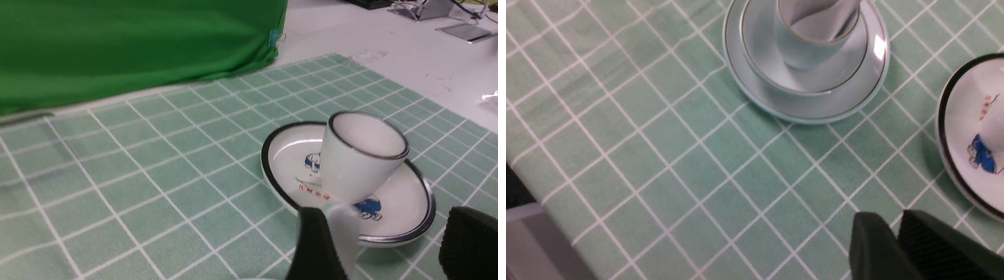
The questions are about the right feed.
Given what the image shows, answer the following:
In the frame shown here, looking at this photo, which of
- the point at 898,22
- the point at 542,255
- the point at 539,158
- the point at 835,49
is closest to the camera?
the point at 835,49

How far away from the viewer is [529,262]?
1.779 feet

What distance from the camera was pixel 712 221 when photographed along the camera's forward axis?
0.343 meters

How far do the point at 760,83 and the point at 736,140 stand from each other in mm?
64

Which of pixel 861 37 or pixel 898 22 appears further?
pixel 898 22

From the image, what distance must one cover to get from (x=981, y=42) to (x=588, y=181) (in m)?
0.471

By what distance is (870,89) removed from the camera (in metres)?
0.377

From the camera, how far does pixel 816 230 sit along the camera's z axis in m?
0.353

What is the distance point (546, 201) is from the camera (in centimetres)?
33.0

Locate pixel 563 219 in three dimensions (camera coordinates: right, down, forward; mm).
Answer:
(-183, 68, 328)

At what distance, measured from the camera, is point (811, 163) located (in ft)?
1.211

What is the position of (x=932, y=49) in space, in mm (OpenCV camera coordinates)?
(202, -115, 421)

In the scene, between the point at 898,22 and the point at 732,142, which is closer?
the point at 732,142

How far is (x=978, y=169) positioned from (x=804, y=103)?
20.4 centimetres

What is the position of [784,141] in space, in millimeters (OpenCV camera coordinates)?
(25, -6, 371)

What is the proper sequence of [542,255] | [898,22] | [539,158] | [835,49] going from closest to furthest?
[835,49] → [539,158] → [898,22] → [542,255]

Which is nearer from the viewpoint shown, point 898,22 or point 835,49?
point 835,49

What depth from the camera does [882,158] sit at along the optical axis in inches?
14.98

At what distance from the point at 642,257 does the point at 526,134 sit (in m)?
0.164

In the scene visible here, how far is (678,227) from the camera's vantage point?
33.8 cm

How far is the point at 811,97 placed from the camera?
369mm

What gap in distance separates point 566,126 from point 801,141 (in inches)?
9.25

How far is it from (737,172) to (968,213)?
24.8 cm
